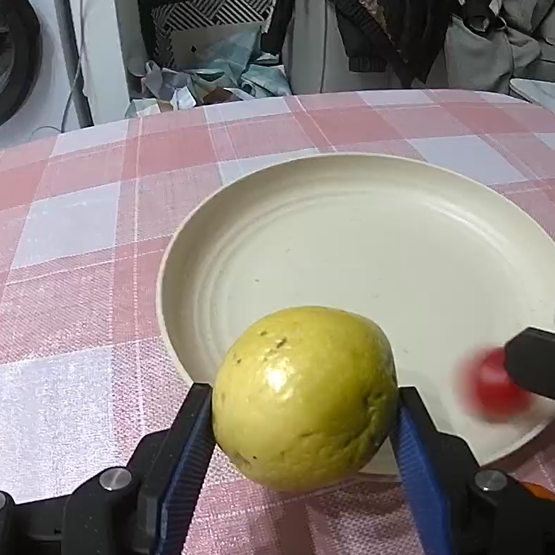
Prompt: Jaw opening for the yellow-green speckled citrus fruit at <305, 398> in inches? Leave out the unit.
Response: 2

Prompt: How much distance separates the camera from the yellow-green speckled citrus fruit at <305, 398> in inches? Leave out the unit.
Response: 4

